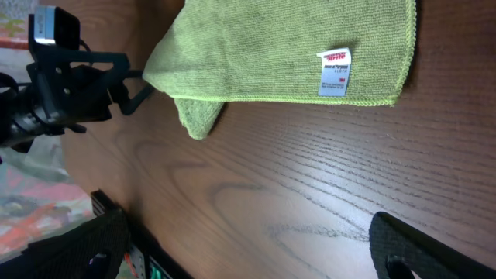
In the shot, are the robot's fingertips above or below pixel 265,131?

Below

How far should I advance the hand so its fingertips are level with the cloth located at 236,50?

17.2 cm

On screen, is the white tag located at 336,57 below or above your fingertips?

Above

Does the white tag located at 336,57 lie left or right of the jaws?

Right

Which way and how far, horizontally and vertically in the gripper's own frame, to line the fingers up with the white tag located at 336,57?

Right 6.3 cm and up 5.0 cm

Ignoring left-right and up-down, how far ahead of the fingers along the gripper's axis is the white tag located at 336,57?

11.1 cm

